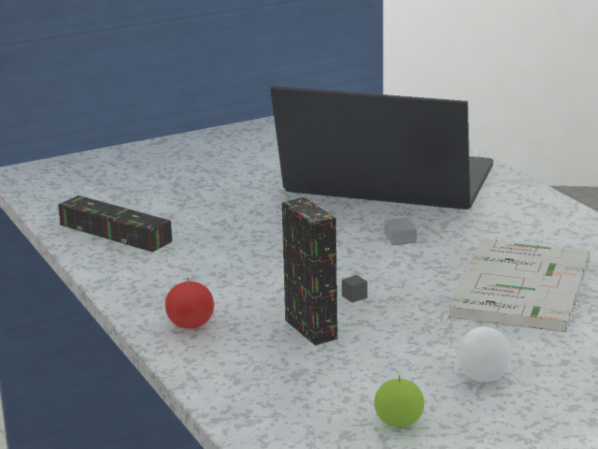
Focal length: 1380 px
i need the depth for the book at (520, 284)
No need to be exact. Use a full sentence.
The distance between the lens and the book at (520, 284) is 2.0m.

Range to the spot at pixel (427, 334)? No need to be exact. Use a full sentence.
From where the picture was taken, the spot at pixel (427, 334) is about 1.9m away.

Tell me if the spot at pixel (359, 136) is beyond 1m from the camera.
yes

